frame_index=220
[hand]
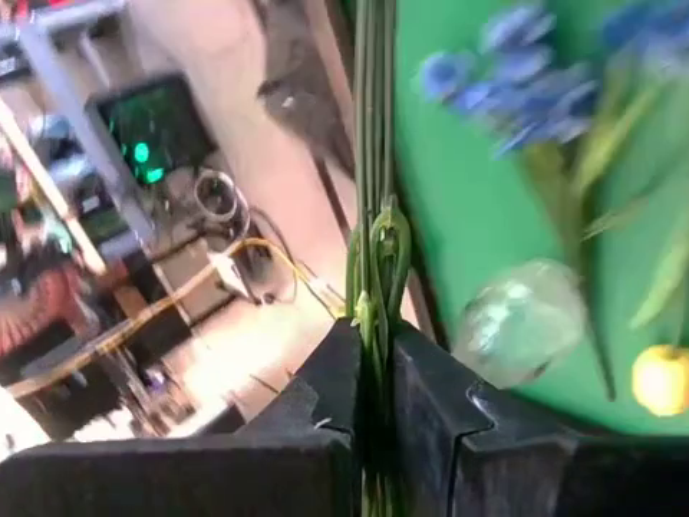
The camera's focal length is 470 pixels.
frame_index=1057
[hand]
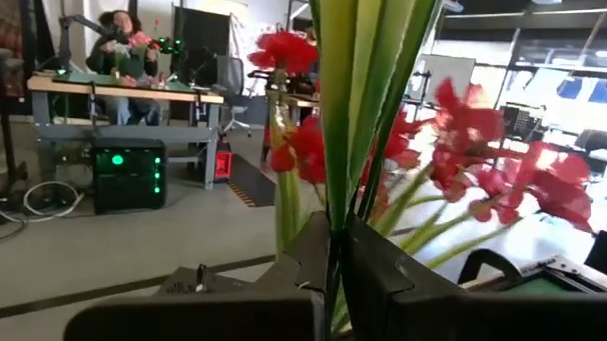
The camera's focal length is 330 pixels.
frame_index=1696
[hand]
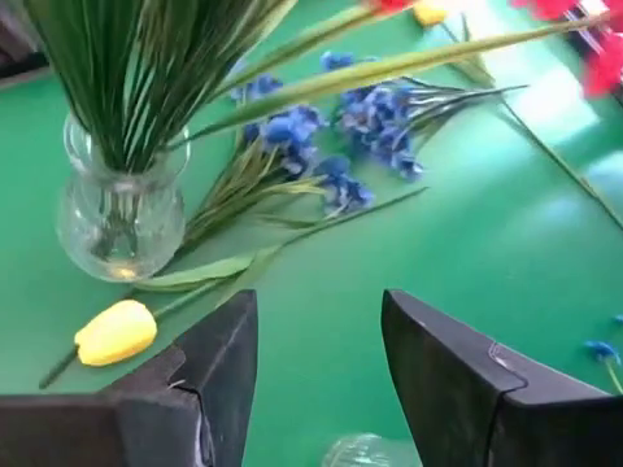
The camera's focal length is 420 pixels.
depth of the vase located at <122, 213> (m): 0.20
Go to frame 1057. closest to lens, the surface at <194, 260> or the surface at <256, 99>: surface at <194, 260>
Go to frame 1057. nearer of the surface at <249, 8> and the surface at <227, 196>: surface at <227, 196>
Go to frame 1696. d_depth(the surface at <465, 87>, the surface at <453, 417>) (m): 0.45
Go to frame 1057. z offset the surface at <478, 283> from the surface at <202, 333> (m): 0.56
